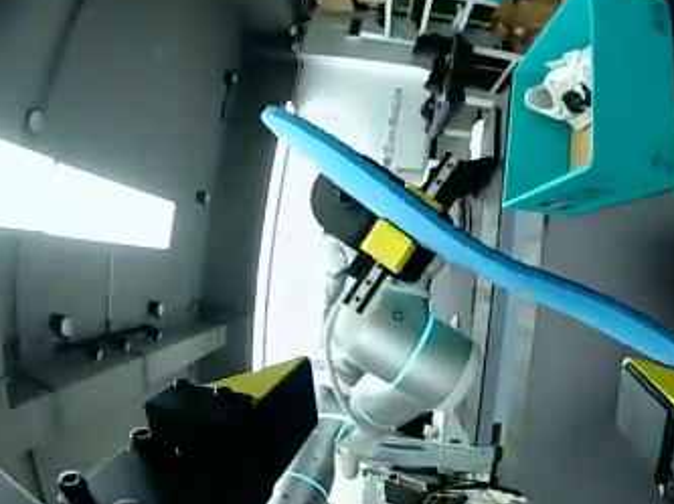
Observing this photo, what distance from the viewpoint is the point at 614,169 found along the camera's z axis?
0.401m

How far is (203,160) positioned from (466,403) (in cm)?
415.8

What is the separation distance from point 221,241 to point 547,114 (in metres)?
4.689

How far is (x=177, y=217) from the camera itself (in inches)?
172.42

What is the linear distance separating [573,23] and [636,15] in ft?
0.495

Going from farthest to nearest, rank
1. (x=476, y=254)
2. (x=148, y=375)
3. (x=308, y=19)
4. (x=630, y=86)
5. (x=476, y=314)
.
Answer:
1. (x=308, y=19)
2. (x=148, y=375)
3. (x=476, y=314)
4. (x=630, y=86)
5. (x=476, y=254)

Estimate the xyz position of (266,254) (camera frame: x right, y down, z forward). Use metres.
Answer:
(-0.827, 0.033, 4.898)

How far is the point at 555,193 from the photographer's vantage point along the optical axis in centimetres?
56.4

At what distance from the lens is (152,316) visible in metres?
4.016

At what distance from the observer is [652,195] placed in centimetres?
45.2

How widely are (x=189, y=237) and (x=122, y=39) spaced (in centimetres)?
238.8

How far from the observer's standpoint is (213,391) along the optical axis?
9.0 cm

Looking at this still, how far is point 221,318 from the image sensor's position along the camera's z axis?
16.538 feet

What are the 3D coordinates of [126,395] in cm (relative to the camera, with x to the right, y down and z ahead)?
(-170.7, 110.1, 289.9)

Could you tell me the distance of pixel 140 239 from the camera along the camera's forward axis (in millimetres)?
2236

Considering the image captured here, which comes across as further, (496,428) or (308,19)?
(308,19)

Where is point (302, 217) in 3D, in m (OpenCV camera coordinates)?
(-0.396, -0.379, 4.828)

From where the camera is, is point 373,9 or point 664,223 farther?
point 373,9

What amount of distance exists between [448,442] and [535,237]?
2157mm

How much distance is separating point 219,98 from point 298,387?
5.194 metres

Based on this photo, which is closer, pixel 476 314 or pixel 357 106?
pixel 476 314

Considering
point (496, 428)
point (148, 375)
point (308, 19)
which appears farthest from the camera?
point (308, 19)

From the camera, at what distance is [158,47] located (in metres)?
3.300
